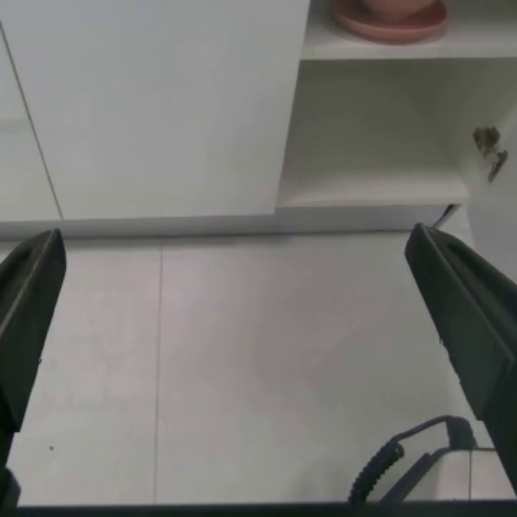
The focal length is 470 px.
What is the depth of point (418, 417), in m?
0.75
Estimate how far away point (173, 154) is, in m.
0.76
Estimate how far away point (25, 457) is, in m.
0.70
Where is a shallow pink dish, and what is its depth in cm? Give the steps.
Location: (424, 23)
Opposite edges: (338, 21), (445, 21)
Apparent size = 445 - 338 = 107 px
Physical size: about 15.2 cm
Depth = focal length * physical size / apparent size = 470 * 15.2 / 107 = 66.8 cm
